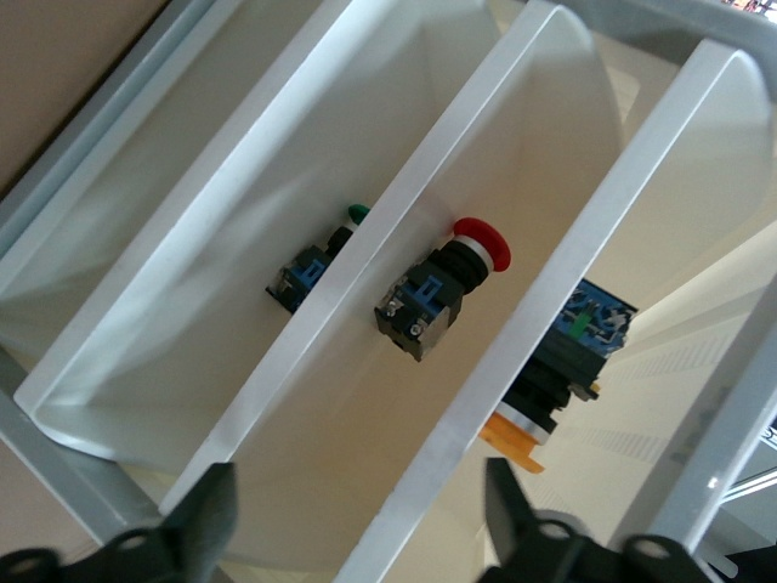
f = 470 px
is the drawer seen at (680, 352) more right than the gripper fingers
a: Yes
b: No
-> a
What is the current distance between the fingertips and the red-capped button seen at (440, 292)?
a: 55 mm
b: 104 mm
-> b
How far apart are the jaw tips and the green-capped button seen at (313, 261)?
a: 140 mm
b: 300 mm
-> a
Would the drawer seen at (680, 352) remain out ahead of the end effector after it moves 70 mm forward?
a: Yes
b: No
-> b
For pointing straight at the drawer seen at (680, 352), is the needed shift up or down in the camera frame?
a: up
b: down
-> a
